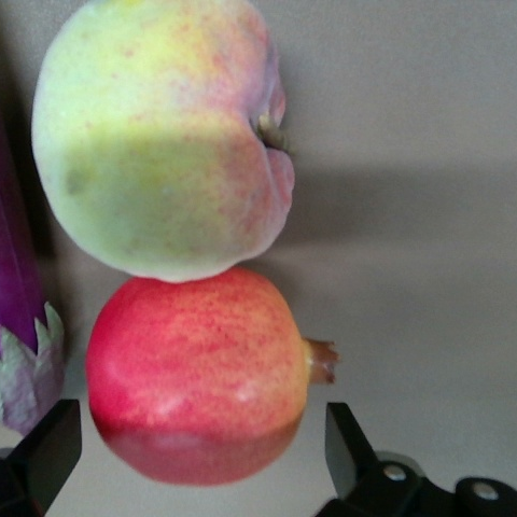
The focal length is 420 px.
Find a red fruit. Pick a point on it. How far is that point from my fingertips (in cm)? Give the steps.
Where the fingertips would meet: at (206, 411), depth ≈ 16.4 cm
Red fruit: at (201, 366), depth ≈ 11.9 cm
Ahead = object depth − fingertip depth = 11.9 − 16.4 = -4.5 cm
Right of the fingertips ≈ 0.2 cm
Down from the fingertips ≈ -2.9 cm
Distance = √(ahead² + right² + down²) = √((-4.5)² + 0.2² + (-2.9)²) = 5.4 cm
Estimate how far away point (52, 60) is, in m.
0.097
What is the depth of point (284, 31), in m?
0.145
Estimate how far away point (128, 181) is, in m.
0.094
